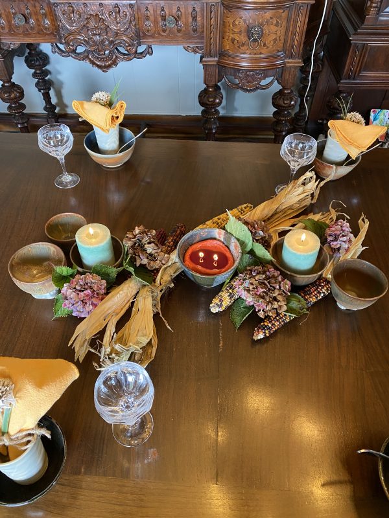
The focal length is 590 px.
**Question:** how far the tan ceramic bowl with yellow interior near (36, 269) from the surface at (77, 287)
Answer in a sentence.
**Answer:** A string stretched from the tan ceramic bowl with yellow interior near (36, 269) to the surface at (77, 287) would measure 0.127 metres.

**Question:** From the camera, how far is the crystal wine glass near (126, 401)? Answer in a sentence.
**Answer:** The camera is separated from the crystal wine glass near (126, 401) by 0.937 metres.

**Question:** Distance of the ceramic bowl near (203, 237) from camera < 3 metres? True or false?
**Answer:** True

**Question:** Is the camera closer to the indian corn cob near (284, 318) than to the surface at (338, 193)? True or false?
**Answer:** True

